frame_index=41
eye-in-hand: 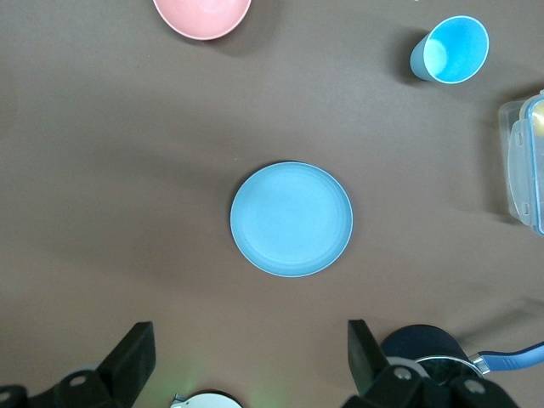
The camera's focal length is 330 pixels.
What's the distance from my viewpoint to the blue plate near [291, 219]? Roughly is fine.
55 cm

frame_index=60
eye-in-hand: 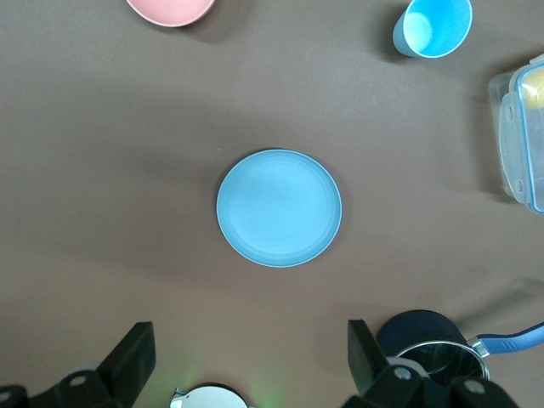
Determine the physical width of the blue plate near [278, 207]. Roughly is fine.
20 cm

